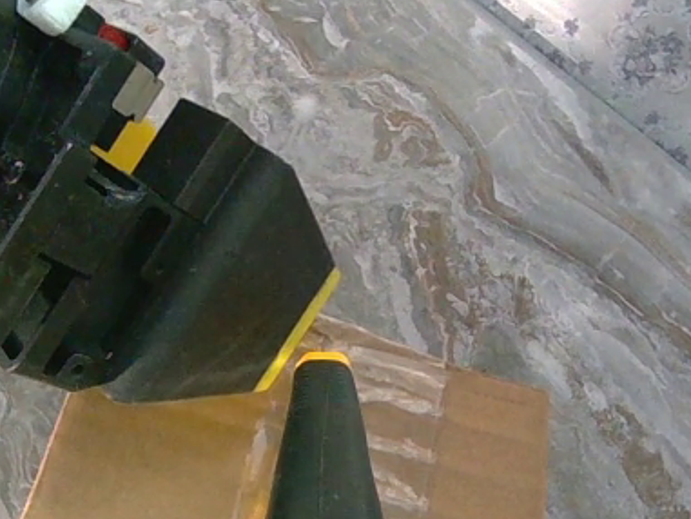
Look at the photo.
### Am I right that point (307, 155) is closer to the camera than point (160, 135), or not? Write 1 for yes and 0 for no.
0

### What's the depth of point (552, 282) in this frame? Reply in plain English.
From the viewpoint of this photo, point (552, 282) is 17.2 in away.

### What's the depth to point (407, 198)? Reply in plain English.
Point (407, 198) appears at a camera distance of 17.4 in.

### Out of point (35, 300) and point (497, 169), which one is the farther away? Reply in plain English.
Of the two, point (35, 300) and point (497, 169), the farther is point (497, 169).

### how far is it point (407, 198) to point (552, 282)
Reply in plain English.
A string stretched from point (407, 198) to point (552, 282) would measure 4.0 in.

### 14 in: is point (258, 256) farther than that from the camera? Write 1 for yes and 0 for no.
0

